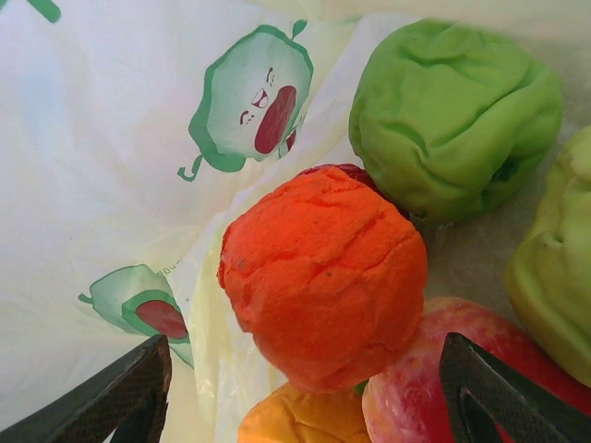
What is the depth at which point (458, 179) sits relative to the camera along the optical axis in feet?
0.372

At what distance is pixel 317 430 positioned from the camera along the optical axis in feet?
0.403

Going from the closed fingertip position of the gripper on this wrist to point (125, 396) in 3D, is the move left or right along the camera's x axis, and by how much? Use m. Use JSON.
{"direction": "left", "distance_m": 0.037}

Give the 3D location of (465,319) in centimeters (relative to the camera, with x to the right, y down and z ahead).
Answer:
(5.1, 3.0, 10.9)

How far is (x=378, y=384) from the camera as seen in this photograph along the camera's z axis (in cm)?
11.1

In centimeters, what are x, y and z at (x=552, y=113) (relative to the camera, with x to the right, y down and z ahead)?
(7.9, -3.4, 11.1)

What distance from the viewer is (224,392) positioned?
25.8 centimetres

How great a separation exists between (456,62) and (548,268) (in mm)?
73

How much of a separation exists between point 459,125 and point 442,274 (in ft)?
0.241

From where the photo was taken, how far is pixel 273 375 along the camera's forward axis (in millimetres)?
221

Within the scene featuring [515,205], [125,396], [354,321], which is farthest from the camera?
[515,205]

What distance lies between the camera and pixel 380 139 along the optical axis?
0.406 feet

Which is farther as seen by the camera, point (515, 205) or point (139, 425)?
point (515, 205)

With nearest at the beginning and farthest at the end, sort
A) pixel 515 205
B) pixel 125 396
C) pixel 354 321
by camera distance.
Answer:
pixel 125 396, pixel 354 321, pixel 515 205

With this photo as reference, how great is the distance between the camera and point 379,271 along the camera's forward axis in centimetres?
9.2

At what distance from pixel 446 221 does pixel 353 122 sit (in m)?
0.052

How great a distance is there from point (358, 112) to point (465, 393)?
9.7cm

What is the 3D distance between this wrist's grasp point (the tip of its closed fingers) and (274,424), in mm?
49

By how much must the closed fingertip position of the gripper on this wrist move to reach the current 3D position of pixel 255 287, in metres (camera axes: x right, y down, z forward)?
(-0.014, -0.017, 0.000)

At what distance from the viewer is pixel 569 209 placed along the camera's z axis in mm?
79

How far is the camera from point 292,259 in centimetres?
9.4

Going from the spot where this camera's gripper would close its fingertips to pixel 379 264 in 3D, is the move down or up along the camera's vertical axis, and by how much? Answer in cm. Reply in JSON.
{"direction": "up", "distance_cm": 2.4}

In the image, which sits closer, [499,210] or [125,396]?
[125,396]

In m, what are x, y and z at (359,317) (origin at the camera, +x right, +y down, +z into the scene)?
(0.015, 0.024, 0.092)

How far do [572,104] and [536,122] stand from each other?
0.044 m

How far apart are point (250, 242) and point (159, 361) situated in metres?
0.037
